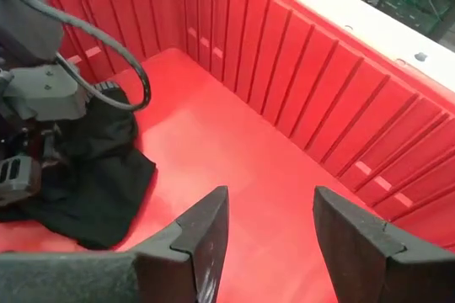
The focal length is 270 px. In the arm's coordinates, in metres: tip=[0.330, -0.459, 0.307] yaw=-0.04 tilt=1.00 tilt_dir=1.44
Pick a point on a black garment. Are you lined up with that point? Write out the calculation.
Black garment: at (92, 182)
Spot straight below the gripper: (220, 299)
Error right in the picture ≈ -0.171 m
Error up in the picture ≈ 0.123 m
Picture right, in the arm's axes = (cos(yaw), sin(yaw)) = (cos(-0.04), sin(-0.04)) = (0.999, -0.040)
Picture up, in the arm's axes = (-sin(yaw), cos(yaw)) = (0.040, 0.999)
Move = error right × picture right + error up × picture up = -0.171 × (0.999, -0.040) + 0.123 × (0.040, 0.999) = (-0.166, 0.130) m
New position = tip + move = (0.330, -0.459) + (-0.166, 0.130) = (0.164, -0.329) m
Distance to move = √((-0.166)² + 0.130²) = 0.211 m
Lined up (within 0.02 m)? 0.211 ≥ 0.02, so no
